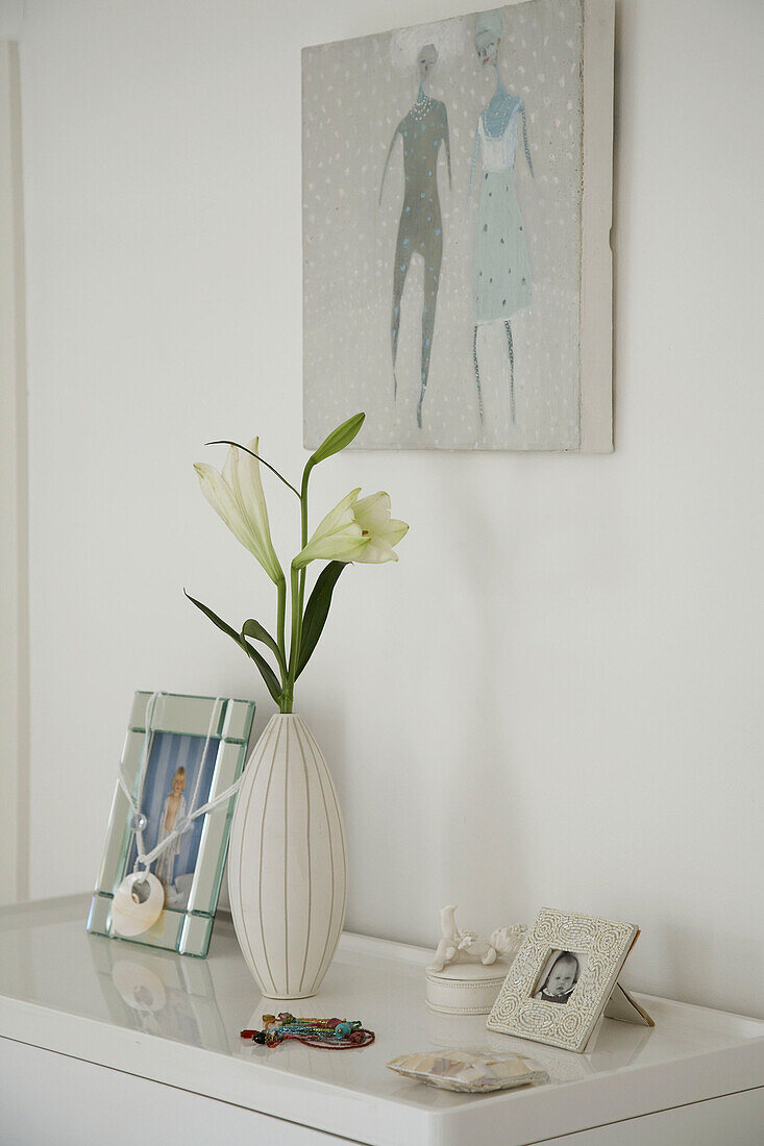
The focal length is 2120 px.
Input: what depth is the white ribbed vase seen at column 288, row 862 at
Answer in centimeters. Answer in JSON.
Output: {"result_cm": 177.6}
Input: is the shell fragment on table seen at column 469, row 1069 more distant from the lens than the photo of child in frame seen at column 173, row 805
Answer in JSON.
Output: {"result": false}
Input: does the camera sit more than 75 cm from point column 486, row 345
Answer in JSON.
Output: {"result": true}
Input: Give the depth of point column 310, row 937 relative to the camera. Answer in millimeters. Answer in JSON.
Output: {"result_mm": 1774}
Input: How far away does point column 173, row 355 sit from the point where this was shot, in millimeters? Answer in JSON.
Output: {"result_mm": 2116}
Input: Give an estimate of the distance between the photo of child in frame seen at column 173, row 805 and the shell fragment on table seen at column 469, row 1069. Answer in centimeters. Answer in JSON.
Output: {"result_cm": 53.4}
